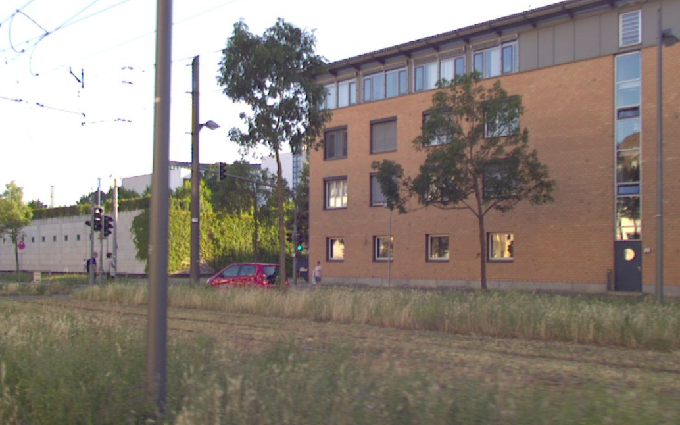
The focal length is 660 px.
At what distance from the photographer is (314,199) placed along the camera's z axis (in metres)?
43.1

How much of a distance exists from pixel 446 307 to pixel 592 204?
21098mm

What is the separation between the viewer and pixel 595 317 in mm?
11406

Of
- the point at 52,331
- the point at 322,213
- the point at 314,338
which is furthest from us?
the point at 322,213

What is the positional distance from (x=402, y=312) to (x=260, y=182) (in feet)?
65.7

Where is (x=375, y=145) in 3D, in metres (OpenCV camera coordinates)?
(2.16, -3.96, 40.61)

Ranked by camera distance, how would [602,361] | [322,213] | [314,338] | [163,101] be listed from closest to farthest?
[163,101], [602,361], [314,338], [322,213]

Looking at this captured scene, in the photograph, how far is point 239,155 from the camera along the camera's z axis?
123 ft

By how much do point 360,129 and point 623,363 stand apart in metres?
33.5

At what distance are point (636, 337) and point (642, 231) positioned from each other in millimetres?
27090

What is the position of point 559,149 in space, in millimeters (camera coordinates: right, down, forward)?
(10777, -3005, 33278)

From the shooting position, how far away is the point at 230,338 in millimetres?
10618

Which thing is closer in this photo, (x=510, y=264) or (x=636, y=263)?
(x=636, y=263)

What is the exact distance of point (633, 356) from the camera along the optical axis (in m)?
9.01

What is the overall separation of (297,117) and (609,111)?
716 inches

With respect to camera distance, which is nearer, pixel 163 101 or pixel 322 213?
pixel 163 101

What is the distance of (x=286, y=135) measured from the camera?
814 inches

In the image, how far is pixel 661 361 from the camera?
8.72 meters

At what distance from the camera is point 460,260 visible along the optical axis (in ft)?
119

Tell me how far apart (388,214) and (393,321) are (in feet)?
85.3

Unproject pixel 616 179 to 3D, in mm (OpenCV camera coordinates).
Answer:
(12874, -1482, 31670)

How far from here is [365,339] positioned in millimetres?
10581

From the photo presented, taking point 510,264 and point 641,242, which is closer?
point 641,242
